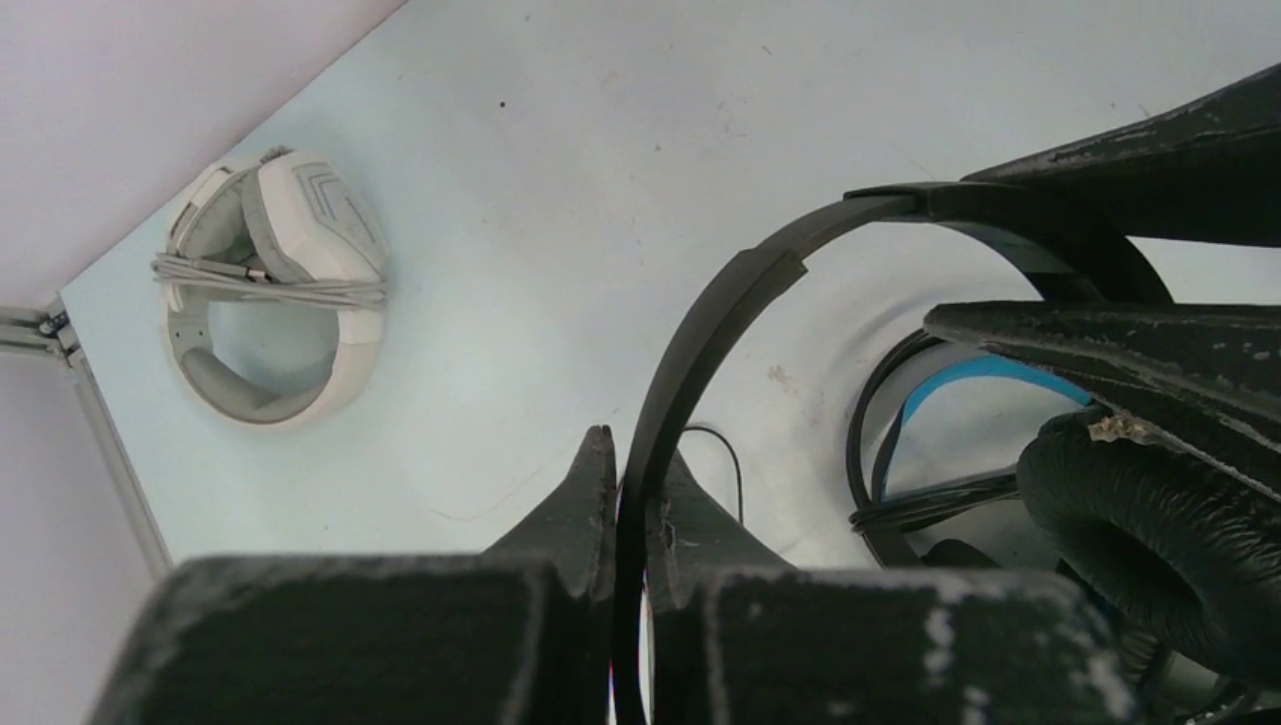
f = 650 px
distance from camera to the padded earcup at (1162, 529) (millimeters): 135
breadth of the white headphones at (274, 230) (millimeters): 162
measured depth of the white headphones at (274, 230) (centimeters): 43.5
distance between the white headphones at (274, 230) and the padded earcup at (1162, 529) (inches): 19.0
